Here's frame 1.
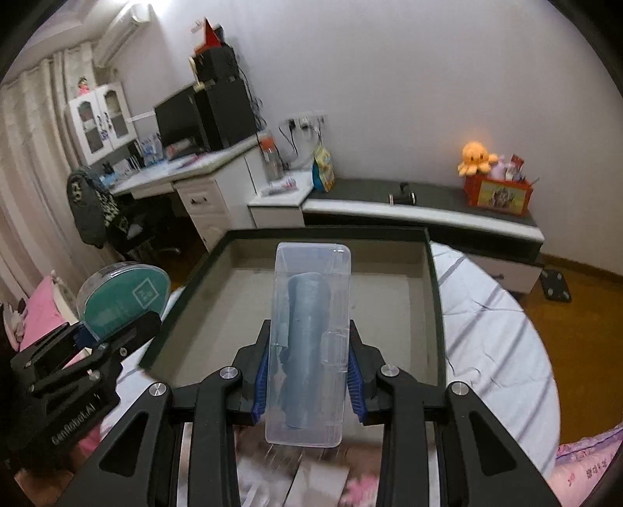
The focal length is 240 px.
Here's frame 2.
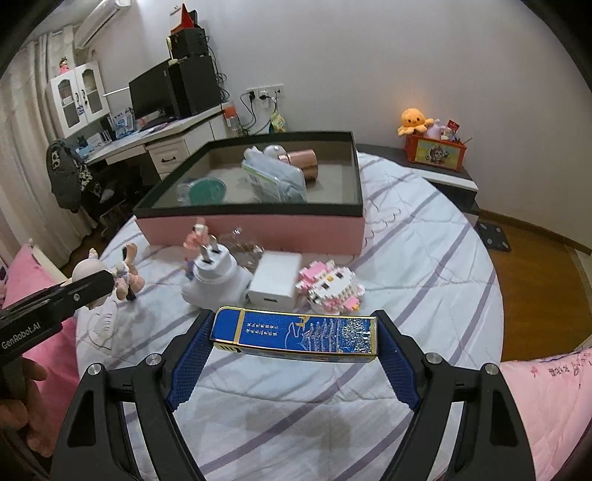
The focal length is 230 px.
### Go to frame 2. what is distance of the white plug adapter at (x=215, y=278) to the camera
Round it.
about 17 cm

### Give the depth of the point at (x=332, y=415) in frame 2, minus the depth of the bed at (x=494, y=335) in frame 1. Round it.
-7 cm

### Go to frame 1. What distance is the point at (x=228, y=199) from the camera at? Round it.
about 107 cm

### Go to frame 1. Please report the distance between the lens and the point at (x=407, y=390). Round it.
about 6 cm

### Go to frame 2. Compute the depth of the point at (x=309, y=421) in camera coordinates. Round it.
about 12 cm

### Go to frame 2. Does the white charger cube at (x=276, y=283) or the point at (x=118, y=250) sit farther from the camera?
the point at (x=118, y=250)

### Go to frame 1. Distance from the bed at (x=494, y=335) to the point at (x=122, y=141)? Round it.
about 263 cm

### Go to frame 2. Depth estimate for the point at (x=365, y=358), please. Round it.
about 9 cm

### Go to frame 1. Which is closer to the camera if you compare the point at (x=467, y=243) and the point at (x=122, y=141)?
the point at (x=467, y=243)

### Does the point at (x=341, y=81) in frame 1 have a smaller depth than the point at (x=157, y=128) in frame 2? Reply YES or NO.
YES

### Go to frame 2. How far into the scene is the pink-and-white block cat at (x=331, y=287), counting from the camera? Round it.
about 17 cm

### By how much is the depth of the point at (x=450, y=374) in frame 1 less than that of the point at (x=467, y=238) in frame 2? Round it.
3 cm

